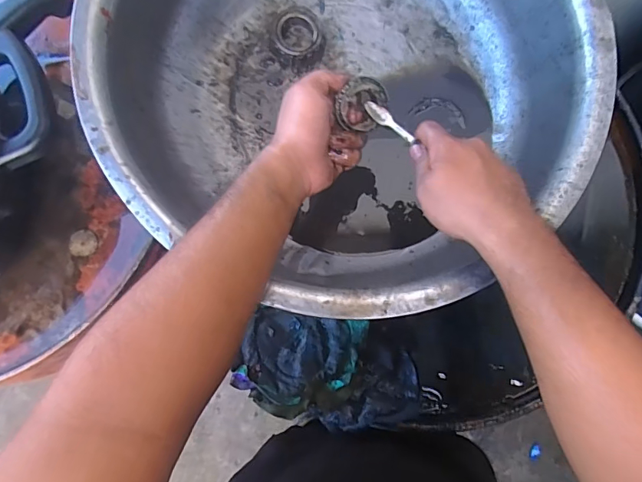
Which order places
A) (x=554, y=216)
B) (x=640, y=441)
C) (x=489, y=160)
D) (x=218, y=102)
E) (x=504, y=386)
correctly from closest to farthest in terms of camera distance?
(x=640, y=441) < (x=489, y=160) < (x=554, y=216) < (x=504, y=386) < (x=218, y=102)

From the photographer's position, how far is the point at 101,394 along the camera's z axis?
0.25 metres

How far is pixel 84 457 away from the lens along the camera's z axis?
9.01 inches

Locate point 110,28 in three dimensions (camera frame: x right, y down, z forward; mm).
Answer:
(-208, -210, 438)

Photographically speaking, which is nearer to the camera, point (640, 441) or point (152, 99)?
point (640, 441)

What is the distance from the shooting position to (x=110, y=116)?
1.363ft

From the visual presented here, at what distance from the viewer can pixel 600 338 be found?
273 mm

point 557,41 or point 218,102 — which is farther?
point 218,102

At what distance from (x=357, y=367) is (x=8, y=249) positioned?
0.45 meters

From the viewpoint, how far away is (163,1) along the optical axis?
0.50m

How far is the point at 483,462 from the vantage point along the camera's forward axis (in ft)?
1.82

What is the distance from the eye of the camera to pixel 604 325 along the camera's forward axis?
276 millimetres

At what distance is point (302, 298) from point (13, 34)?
44.3 cm

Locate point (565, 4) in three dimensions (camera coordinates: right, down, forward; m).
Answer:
(0.259, -0.250, 0.444)

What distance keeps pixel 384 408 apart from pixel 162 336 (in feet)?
0.88

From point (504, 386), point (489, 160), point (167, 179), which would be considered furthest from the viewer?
point (504, 386)

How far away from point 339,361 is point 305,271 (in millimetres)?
106

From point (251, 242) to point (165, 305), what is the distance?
81 millimetres

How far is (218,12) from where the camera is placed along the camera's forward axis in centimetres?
56.6

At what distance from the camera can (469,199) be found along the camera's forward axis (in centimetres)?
34.0

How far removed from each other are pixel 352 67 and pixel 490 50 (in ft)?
0.59

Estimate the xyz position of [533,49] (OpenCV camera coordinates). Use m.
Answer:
(0.252, -0.227, 0.499)
